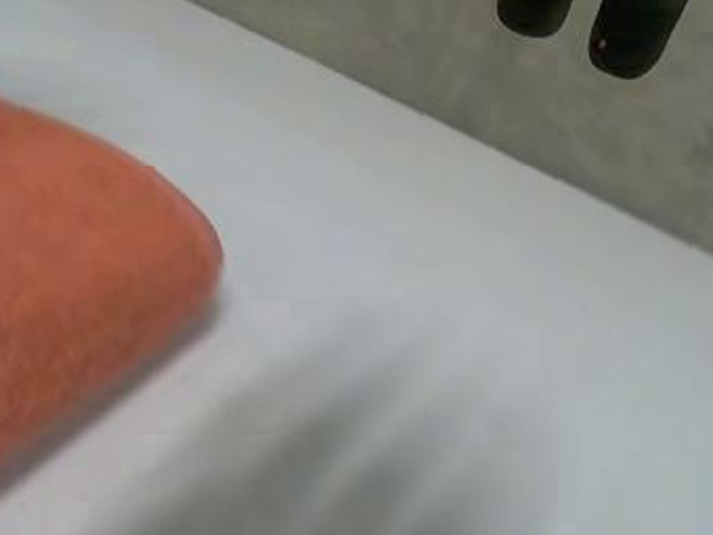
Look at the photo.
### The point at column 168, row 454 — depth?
24.2 centimeters.

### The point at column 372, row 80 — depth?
69.6 centimeters.

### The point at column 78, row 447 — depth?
23.1 centimeters.

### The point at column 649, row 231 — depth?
60.8 centimeters.

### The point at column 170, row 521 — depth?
22.1 centimeters.

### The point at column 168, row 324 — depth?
27.3 centimeters.

